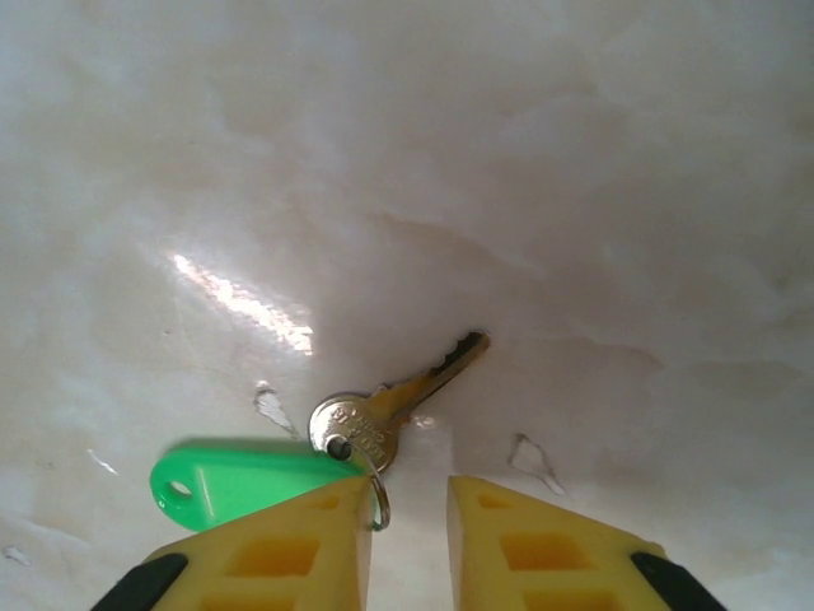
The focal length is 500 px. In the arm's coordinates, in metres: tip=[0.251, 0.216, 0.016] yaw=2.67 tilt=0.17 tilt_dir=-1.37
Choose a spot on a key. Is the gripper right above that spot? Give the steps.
Key: pixel (389, 409)
Going straight down, the gripper lands at: (414, 471)
Offset right in the image ≈ -0.005 m
Offset up in the image ≈ 0.014 m
Image right, in the arm's axes = (cos(yaw), sin(yaw)) = (cos(2.67), sin(2.67)) = (-0.891, 0.454)
Image up, in the arm's axes = (-sin(yaw), cos(yaw)) = (-0.454, -0.891)
Move = offset right * image right + offset up * image up = -0.005 * (-0.891, 0.454) + 0.014 * (-0.454, -0.891) = (-0.002, -0.015) m
New position = tip + move = (0.251, 0.216) + (-0.002, -0.015) = (0.249, 0.201) m
Length of the move = sqrt((-0.002)^2 + (-0.015)^2) = 0.015 m
Lined up (within 0.02 m)? 0.015 < 0.02, so yes
